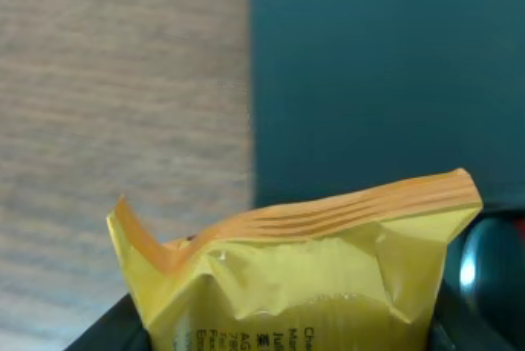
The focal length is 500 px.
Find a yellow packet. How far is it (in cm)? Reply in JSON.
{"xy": [285, 299], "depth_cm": 7.3}
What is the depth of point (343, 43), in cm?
25.5
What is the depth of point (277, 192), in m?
0.235
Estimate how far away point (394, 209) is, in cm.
7.9
